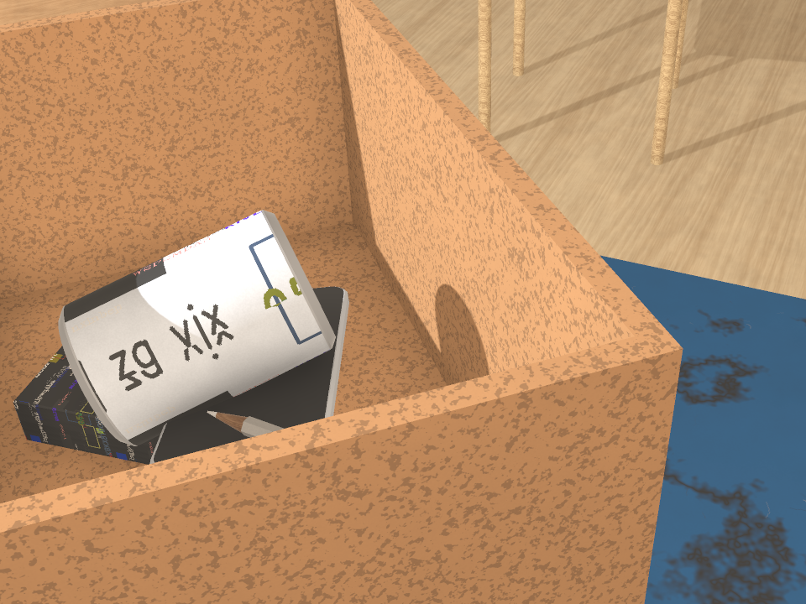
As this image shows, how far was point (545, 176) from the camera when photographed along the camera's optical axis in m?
2.219

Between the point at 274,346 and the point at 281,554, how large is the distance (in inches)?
6.30

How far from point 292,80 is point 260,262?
0.210 metres

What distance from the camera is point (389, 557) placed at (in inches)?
13.32

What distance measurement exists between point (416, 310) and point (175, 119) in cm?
18.6

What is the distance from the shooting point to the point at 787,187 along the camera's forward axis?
2141 millimetres

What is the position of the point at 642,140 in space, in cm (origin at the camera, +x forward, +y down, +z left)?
(232.6, -36.1, -53.5)

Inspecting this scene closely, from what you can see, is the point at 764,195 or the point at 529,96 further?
the point at 529,96

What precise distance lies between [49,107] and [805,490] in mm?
455

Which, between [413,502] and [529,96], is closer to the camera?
[413,502]

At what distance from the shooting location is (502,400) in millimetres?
314

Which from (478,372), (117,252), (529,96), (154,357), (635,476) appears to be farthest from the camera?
(529,96)

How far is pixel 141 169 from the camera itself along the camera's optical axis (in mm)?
636

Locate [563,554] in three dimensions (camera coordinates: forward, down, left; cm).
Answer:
(36.9, 9.0, -5.7)

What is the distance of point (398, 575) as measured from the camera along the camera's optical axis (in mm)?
345

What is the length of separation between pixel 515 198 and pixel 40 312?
1.171 feet

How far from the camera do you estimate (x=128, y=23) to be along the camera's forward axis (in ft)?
1.916

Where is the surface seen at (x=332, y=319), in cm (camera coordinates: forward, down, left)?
(54.4, 0.9, 3.7)

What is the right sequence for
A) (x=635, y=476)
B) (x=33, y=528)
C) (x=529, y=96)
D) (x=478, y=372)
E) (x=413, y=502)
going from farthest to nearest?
(x=529, y=96), (x=478, y=372), (x=635, y=476), (x=413, y=502), (x=33, y=528)

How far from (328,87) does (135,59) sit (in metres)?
0.118

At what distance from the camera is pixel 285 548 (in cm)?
32.0

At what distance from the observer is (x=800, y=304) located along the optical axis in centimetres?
62.2
